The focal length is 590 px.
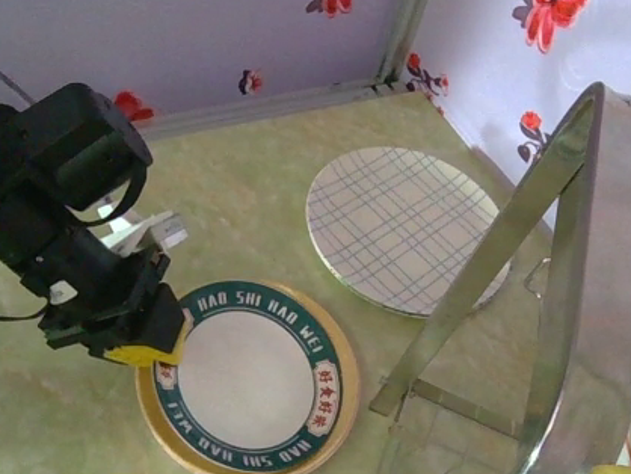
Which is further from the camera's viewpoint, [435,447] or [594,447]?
[435,447]

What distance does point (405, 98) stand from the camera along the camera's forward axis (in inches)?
34.88

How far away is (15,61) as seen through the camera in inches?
26.83

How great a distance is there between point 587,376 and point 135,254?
14.69 inches

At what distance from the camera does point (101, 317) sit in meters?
0.430

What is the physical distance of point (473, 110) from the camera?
822mm

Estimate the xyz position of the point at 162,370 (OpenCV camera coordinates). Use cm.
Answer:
(-13.4, 11.8, 51.9)

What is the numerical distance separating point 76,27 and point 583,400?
2.272 feet

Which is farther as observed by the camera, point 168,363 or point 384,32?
point 384,32

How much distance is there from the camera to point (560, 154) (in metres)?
0.285

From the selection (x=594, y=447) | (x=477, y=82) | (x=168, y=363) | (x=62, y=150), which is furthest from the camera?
(x=477, y=82)

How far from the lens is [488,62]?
2.540 feet

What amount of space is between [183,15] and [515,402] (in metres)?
0.590

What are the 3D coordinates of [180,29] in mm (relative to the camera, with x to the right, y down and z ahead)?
(-164, -253, 745)

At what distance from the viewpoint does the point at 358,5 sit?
837mm

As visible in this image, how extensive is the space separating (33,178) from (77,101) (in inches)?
2.10

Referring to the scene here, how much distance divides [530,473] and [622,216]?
0.090 meters

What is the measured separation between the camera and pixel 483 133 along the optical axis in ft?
2.672

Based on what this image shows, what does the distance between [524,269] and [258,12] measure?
1.545ft

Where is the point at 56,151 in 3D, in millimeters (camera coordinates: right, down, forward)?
(-153, -50, 363)

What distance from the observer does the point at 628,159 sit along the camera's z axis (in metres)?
0.206

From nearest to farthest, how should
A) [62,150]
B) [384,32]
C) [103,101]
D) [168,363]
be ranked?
[62,150] → [103,101] → [168,363] → [384,32]

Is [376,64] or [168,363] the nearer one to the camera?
[168,363]
